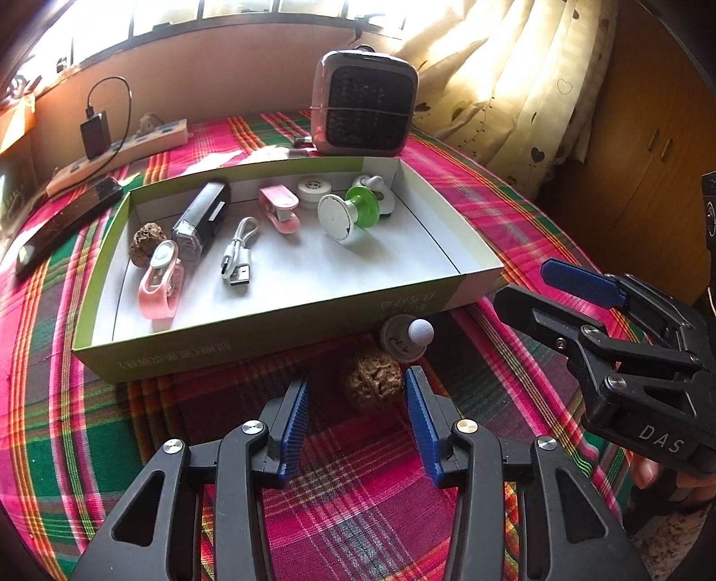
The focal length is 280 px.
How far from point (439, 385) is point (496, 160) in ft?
2.337

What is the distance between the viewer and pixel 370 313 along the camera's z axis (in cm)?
13.3

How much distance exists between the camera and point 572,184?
0.644m

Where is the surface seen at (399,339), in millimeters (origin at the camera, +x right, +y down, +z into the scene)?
(20, 17, 133)

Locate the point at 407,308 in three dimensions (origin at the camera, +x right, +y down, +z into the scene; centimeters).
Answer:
(2.6, 0.2, 14.3)

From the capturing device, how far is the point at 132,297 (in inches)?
5.07

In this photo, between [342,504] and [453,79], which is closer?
[342,504]

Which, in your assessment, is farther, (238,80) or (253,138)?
(238,80)

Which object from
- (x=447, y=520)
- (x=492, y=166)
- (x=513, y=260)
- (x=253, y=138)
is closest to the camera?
(x=447, y=520)

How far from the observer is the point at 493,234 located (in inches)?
9.53

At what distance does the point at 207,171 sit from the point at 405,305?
17.2cm

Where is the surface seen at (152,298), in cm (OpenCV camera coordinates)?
(-10.4, -0.3, 11.2)

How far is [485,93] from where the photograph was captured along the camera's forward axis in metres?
0.426

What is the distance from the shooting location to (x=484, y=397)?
136 millimetres

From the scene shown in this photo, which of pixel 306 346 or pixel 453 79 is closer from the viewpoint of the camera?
pixel 306 346

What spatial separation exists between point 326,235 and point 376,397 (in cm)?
12.4

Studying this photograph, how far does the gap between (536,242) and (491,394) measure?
0.213 meters

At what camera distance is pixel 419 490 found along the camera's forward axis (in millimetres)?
101

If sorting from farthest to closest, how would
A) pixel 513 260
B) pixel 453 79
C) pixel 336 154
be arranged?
pixel 453 79 → pixel 336 154 → pixel 513 260

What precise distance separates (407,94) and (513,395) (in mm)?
300

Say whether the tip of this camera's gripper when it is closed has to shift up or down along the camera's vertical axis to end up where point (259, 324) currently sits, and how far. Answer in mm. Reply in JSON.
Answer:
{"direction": "up", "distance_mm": 26}

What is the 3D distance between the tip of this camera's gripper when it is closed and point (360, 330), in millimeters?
24

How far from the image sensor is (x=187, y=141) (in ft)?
0.934

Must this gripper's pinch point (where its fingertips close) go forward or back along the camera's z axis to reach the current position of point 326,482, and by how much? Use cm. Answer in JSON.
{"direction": "back", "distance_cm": 3.2}

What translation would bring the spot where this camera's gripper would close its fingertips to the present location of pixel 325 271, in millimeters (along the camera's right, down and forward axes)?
(-20, -55, 39)

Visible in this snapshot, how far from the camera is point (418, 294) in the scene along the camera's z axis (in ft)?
0.445

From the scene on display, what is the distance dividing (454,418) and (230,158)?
31.7 cm
